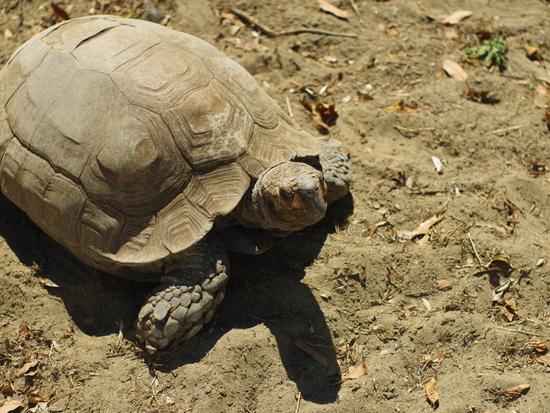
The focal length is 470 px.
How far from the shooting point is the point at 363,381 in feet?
9.87

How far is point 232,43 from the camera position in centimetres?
525

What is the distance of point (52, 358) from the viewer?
10.2ft

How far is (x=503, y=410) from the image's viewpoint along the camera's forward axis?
285 cm

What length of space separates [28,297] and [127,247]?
0.93 meters

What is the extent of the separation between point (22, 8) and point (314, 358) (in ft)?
16.4

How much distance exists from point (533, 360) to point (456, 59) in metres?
3.45

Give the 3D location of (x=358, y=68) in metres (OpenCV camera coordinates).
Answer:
(0.93, -1.52, 5.15)

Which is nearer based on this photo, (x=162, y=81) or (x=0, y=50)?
(x=162, y=81)

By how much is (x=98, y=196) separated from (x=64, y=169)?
30 cm

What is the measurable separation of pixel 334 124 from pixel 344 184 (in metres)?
1.09

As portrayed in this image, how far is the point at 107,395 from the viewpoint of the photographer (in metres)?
2.95

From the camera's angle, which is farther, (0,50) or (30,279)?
(0,50)

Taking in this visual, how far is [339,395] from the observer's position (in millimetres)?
2943

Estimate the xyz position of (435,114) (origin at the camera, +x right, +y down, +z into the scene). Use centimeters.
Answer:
(161, -92, 467)

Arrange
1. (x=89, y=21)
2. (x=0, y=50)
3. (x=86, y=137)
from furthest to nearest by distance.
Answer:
1. (x=0, y=50)
2. (x=89, y=21)
3. (x=86, y=137)

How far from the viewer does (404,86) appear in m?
4.95

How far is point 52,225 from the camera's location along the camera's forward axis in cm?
326

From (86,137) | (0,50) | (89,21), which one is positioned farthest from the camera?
(0,50)

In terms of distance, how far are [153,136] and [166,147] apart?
0.11m

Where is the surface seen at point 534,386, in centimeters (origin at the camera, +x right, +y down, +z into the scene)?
(164, 113, 295)

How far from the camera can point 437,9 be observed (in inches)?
232
